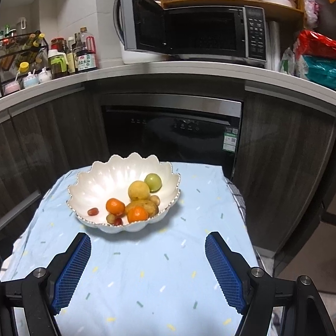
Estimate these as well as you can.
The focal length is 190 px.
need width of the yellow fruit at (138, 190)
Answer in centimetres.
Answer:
5.2 cm
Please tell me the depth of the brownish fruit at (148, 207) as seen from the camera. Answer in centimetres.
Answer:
41.6 cm
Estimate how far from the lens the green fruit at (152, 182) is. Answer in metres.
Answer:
0.483 m
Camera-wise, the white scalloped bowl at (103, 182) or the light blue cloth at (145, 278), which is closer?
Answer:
The light blue cloth
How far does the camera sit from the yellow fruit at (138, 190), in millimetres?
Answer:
442 mm
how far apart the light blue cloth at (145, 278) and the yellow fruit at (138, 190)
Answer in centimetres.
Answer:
20.7 cm
